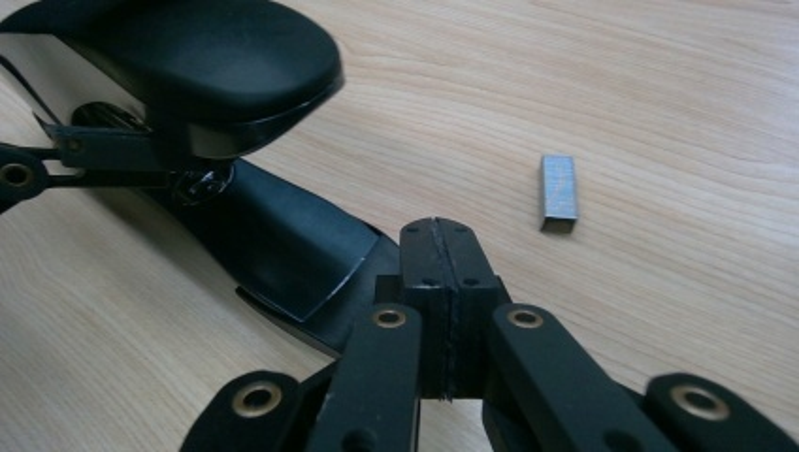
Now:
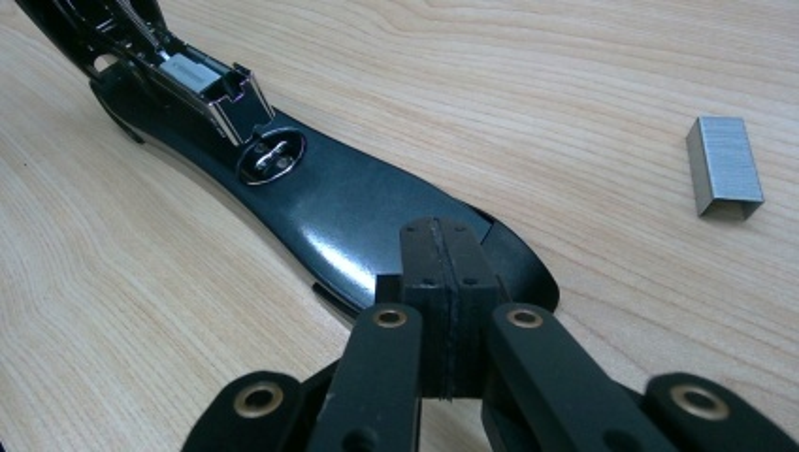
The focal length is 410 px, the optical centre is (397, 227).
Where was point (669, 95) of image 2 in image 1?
[531, 136]
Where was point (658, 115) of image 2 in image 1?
[521, 152]
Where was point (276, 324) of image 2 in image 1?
[203, 322]
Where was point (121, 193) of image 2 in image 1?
[63, 212]
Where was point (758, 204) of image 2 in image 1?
[575, 221]
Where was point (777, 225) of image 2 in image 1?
[590, 236]
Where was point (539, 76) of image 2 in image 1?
[435, 117]
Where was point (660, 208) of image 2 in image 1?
[513, 224]
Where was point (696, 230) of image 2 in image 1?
[536, 241]
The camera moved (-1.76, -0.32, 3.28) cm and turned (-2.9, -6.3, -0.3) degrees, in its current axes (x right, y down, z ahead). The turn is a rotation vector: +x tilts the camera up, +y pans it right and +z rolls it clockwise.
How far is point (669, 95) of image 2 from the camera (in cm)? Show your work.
Match in image 1: (531, 136)
Lens distortion: small
Corrected for the turn = (531, 136) rotated by (2.9, 6.3, 0.3) degrees = (586, 110)
Disparity in x = 586 - 669 = -83 px
Pixels from centre = 586 - 397 = 189 px
Depth = (focal length * move right - pixels from centre * move ahead) / disparity = (410 * (-1.76) - 189 * 3.28) / (-83) = (-721.6 - 619.92) / (-83) = -1341.52 / (-83) = 16.2 cm
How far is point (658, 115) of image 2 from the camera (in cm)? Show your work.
Match in image 1: (521, 152)
Lens distortion: small
Corrected for the turn = (521, 152) rotated by (2.9, 6.3, 0.3) degrees = (574, 128)
Disparity in x = 574 - 658 = -84 px
Pixels from centre = 574 - 397 = 177 px
Depth = (focal length * move right - pixels from centre * move ahead) / disparity = (410 * (-1.76) - 177 * 3.28) / (-84) = (-721.6 - 580.56) / (-84) = -1302.16 / (-84) = 15.5 cm
